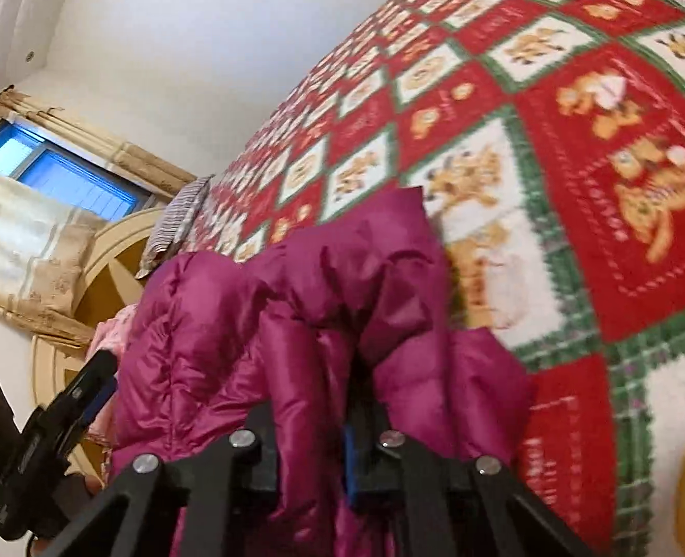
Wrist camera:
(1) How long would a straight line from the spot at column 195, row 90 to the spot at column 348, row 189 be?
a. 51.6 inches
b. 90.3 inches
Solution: b
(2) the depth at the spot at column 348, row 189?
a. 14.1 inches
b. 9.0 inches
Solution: b
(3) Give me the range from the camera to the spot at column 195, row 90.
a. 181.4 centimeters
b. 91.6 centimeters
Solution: a
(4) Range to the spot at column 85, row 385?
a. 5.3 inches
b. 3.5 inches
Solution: a
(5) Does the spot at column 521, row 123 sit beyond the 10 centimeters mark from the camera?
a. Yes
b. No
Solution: a
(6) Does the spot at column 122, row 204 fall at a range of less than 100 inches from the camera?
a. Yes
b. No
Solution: a
